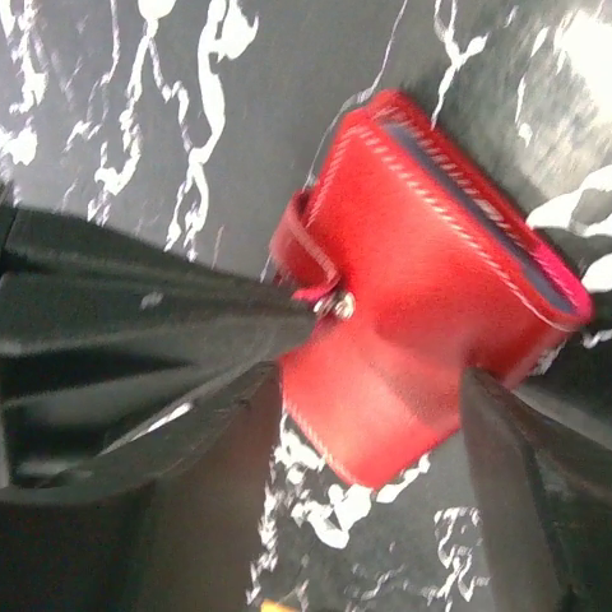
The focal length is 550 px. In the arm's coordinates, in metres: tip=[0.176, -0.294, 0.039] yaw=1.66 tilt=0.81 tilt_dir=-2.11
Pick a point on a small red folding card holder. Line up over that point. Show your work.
Small red folding card holder: at (444, 292)
Where the gripper would land: (392, 361)
Error right in the picture ≈ 0.016 m
Error up in the picture ≈ 0.027 m
Picture right, in the arm's axes = (cos(yaw), sin(yaw)) = (cos(1.66), sin(1.66)) = (-0.089, 0.996)
Picture up, in the arm's axes = (-sin(yaw), cos(yaw)) = (-0.996, -0.089)
Move = error right × picture right + error up × picture up = 0.016 × (-0.089, 0.996) + 0.027 × (-0.996, -0.089) = (-0.028, 0.014) m
Goal = tip + move = (0.176, -0.294) + (-0.028, 0.014) = (0.148, -0.280) m
Distance to move = √((-0.028)² + 0.014²) = 0.031 m
Already lined up (within 0.02 m)? 0.031 ≥ 0.02, so no
